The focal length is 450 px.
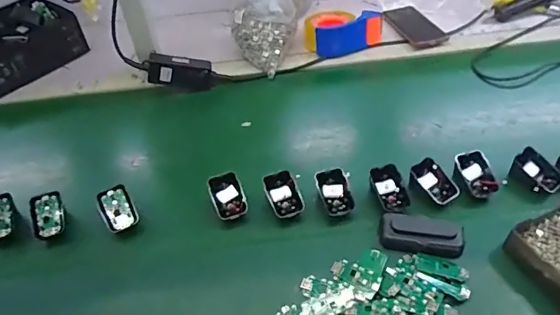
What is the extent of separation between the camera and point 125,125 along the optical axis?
2.783 ft

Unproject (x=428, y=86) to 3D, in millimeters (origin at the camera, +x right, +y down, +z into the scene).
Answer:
(289, -139, 880)

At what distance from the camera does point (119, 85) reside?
0.882 m

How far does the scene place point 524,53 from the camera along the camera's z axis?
0.884 metres

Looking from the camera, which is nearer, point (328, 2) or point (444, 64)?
point (444, 64)

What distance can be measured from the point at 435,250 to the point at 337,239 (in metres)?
0.131

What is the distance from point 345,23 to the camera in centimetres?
89.1

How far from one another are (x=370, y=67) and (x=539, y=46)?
1.094ft

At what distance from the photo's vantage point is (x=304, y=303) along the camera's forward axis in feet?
1.809

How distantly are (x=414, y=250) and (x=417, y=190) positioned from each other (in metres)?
0.105

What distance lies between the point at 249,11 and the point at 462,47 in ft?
1.404

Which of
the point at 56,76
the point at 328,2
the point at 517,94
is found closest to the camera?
the point at 517,94

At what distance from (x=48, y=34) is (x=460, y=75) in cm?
82.1

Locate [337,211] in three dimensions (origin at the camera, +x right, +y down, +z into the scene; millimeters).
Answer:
(82, 76, 638)

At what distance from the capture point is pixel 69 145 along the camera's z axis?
83.0 centimetres

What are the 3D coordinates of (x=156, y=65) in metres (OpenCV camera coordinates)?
(-0.223, -0.165, 0.817)

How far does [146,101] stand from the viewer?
85.0 cm

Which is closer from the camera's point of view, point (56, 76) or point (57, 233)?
point (57, 233)

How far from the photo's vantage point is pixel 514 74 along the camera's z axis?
0.865m

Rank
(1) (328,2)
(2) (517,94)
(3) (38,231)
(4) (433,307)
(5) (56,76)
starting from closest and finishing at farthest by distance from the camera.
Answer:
(4) (433,307)
(3) (38,231)
(2) (517,94)
(5) (56,76)
(1) (328,2)

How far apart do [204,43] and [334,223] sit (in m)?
0.516

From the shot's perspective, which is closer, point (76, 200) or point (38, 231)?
point (38, 231)

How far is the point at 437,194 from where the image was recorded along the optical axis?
2.127 ft
